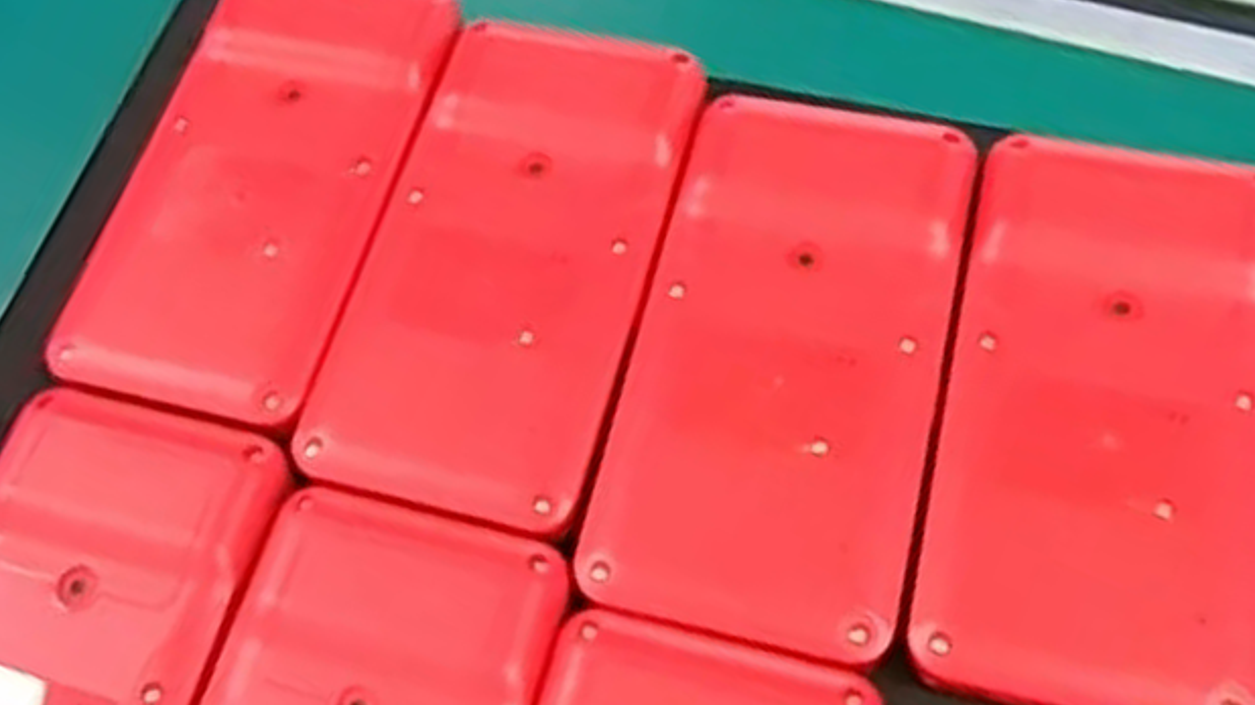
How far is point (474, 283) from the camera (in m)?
0.326
